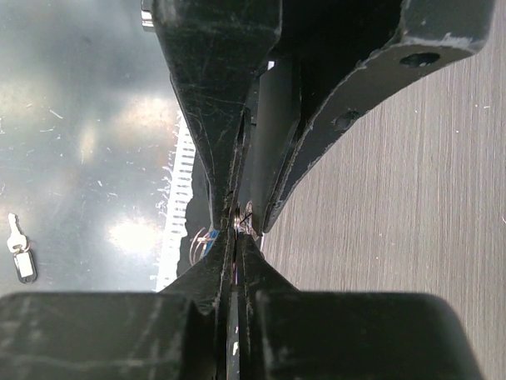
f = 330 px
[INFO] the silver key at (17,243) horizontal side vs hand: left
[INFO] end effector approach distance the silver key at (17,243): 15.5 centimetres
